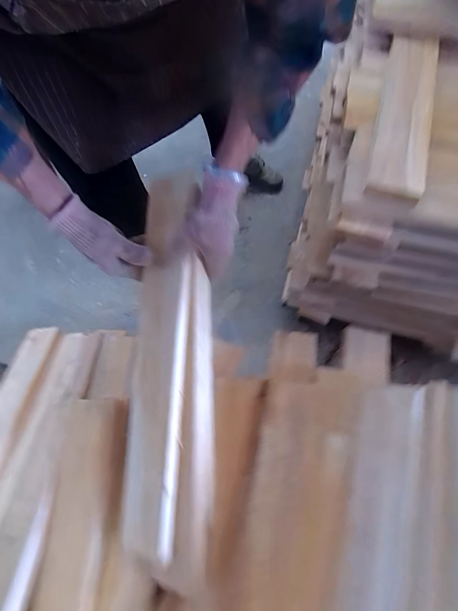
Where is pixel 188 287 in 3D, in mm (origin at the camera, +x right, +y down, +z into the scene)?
(-56, -24, 426)

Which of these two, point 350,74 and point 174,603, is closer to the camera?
point 174,603

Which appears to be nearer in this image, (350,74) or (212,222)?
(212,222)

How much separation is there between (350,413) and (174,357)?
0.256m

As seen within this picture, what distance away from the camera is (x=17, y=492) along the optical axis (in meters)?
0.473

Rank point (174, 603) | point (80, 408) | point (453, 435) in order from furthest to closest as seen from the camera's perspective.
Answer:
point (80, 408) → point (174, 603) → point (453, 435)

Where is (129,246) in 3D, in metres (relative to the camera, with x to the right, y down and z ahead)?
(-0.133, -0.079, 0.412)

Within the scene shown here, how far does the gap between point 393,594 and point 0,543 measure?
517 mm

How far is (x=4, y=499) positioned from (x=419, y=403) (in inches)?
24.52

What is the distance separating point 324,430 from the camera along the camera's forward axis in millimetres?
423

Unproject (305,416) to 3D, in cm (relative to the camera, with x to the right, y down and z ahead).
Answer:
(11.0, 15.8, 43.6)

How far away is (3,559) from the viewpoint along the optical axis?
1.397ft

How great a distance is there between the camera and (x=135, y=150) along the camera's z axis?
1.774ft

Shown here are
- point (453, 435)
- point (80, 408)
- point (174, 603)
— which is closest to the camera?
point (453, 435)

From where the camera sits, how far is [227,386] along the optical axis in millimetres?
505

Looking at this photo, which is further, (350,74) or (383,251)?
(350,74)

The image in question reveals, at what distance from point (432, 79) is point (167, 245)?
1.584 feet

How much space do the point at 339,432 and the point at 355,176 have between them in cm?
35.2

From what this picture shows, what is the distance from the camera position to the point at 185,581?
403 millimetres

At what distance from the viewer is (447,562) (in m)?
0.331

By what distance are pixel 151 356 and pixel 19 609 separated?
1.183ft

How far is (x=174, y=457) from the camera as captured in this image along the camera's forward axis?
0.409 metres

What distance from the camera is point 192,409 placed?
416mm
